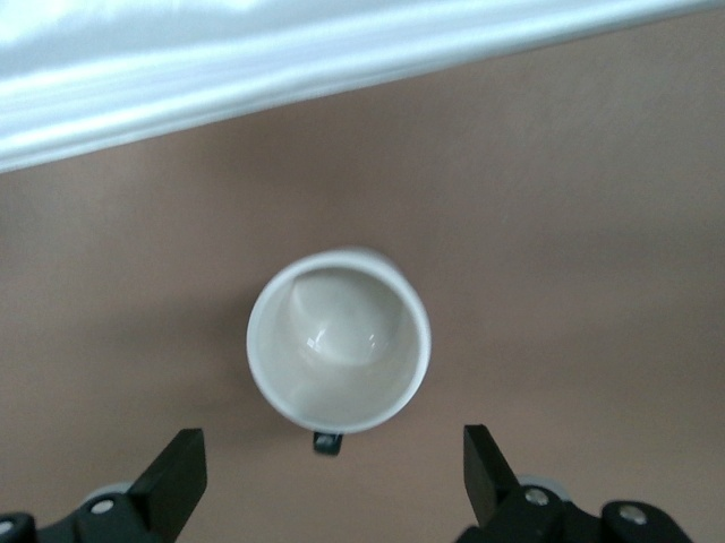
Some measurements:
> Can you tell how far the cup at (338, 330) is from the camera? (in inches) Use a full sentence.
From the lens, the cup at (338, 330) is about 11.9 in away.
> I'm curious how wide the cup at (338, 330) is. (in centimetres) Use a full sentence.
The cup at (338, 330) has a width of 9.8 cm.
